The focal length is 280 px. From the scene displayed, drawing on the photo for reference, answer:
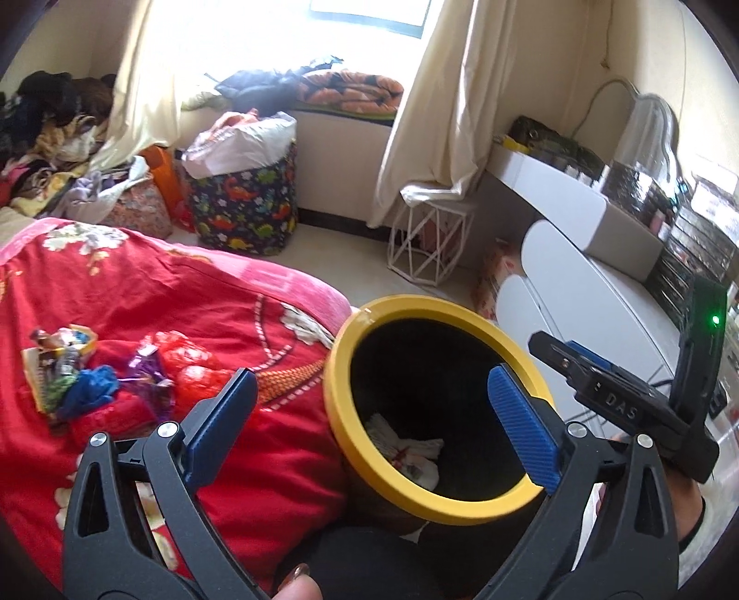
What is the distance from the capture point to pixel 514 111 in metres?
1.072

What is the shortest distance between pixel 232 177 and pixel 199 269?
83.8cm

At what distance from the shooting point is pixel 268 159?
0.982 meters

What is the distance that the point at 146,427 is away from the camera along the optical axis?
161mm

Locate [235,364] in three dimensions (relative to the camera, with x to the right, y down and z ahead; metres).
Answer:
(-0.129, 0.068, 0.248)

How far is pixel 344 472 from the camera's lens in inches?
9.57

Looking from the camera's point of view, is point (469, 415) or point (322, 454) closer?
point (322, 454)

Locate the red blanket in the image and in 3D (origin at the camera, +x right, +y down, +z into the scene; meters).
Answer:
(139, 296), at (-0.277, 0.002, 0.260)

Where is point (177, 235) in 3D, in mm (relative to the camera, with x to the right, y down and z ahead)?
(-1012, -309, 1232)

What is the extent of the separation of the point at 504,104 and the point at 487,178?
1.360ft

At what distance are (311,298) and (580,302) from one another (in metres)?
0.548

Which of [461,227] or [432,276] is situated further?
[432,276]

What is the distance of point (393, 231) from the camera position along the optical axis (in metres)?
1.347

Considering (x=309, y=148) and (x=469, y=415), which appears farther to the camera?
(x=309, y=148)

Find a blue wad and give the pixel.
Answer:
[93,393]

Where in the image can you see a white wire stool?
(430, 240)

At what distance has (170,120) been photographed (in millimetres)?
1075

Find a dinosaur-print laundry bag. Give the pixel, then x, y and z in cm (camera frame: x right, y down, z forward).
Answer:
[245,208], at (-50.9, -35.4, 105.8)

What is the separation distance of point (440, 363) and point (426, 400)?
8.4 centimetres

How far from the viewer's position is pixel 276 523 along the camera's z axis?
15.2 cm

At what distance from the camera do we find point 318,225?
1.554 metres
